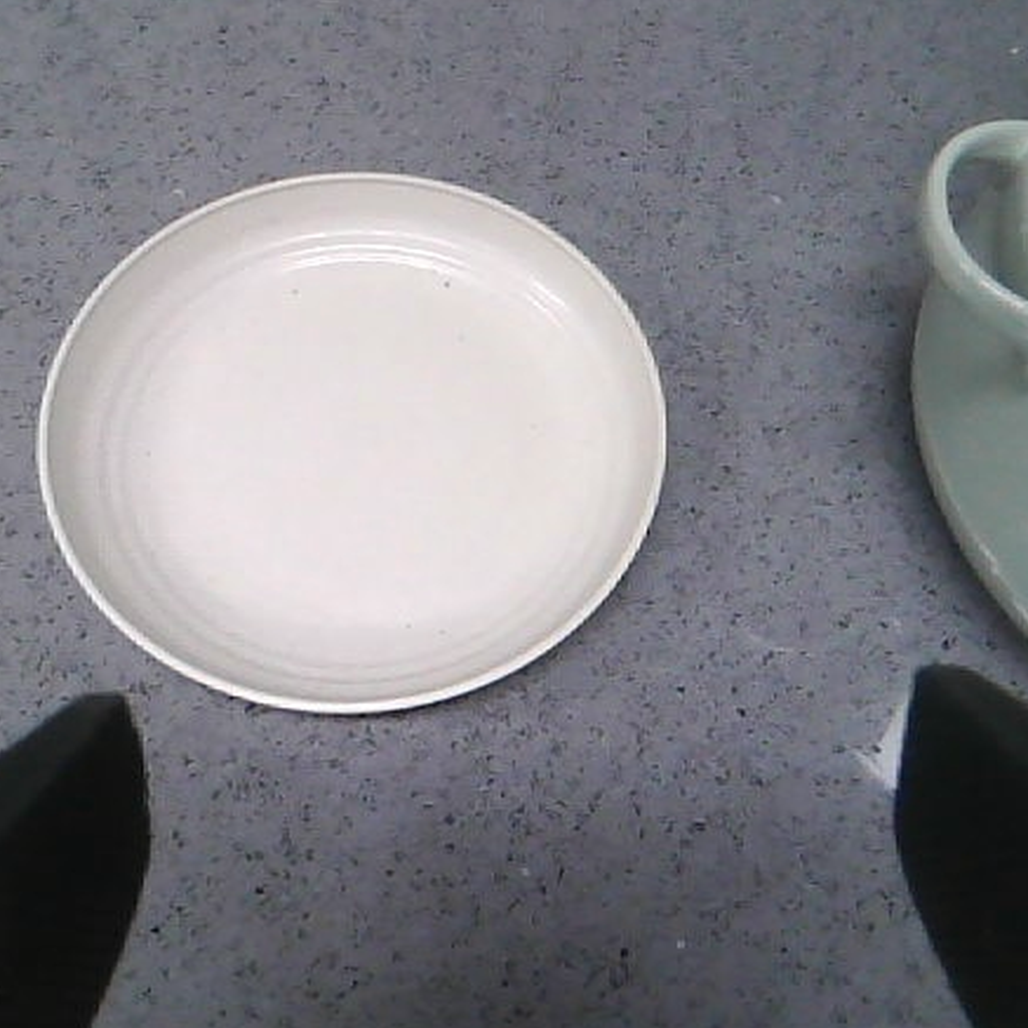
<question>If air were blown at the white plate located at (354, 419) from the photo's middle outward, which way would the white plate located at (354, 419) be pushed, left or right?</question>
<answer>left</answer>
<question>Which way, left or right, is the correct direction to pan the camera to centre the white plate located at (354, 419)?</question>
<answer>left</answer>
